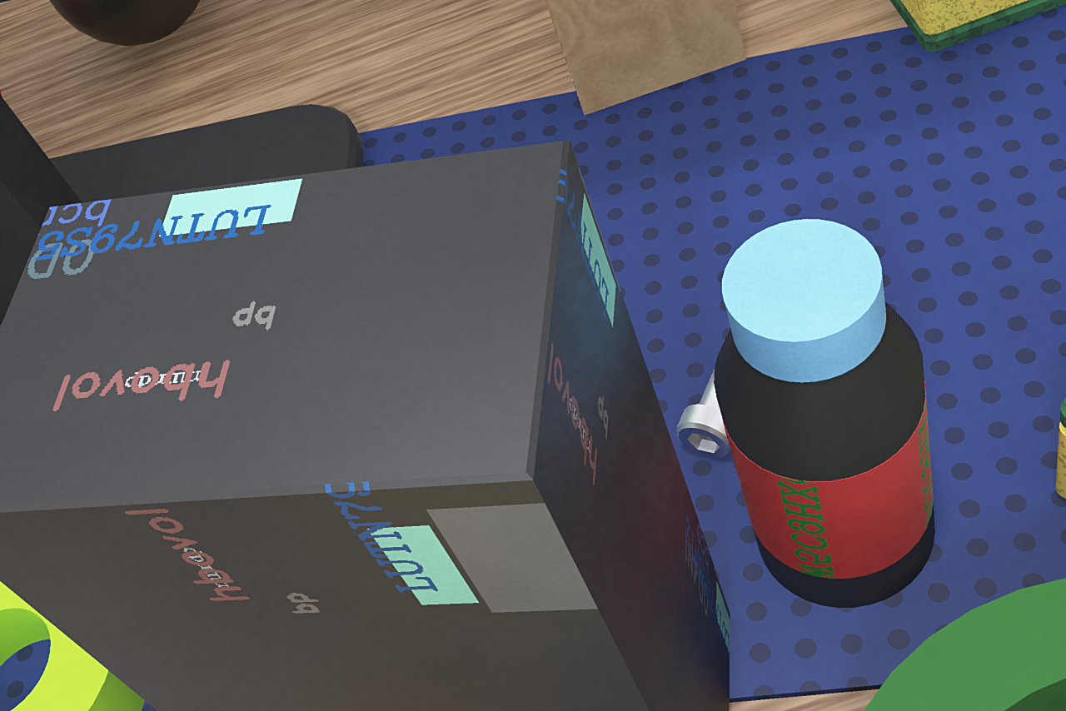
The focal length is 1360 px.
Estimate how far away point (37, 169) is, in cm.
41.3
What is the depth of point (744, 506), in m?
0.342
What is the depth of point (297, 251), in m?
0.203
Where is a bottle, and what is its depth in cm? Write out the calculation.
Location: (825, 415)
Opposite edges: (723, 423), (926, 404)
Size in the image = √((926 - 723)² + (423 - 404)²) = 204 px
Actual size ≈ 4.1 cm
Depth = focal length · actual size / size in the image = 1360 · 4.1 / 204 = 27.3 cm
